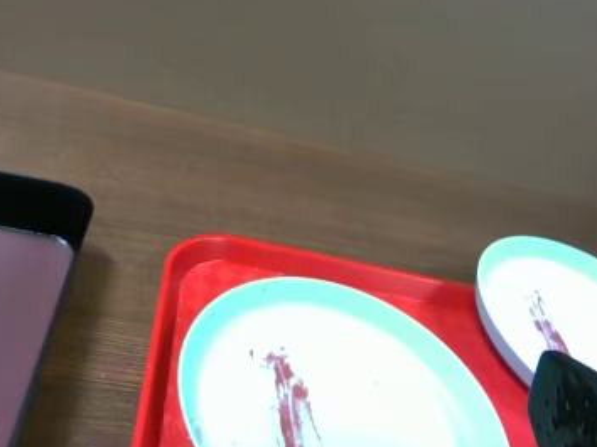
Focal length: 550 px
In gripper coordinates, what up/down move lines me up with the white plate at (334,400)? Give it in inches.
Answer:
Shift 6.9 inches down.
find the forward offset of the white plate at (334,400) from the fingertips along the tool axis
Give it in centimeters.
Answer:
Approximately 15.8 centimeters.
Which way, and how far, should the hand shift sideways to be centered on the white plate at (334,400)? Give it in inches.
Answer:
Around 1.7 inches to the right.
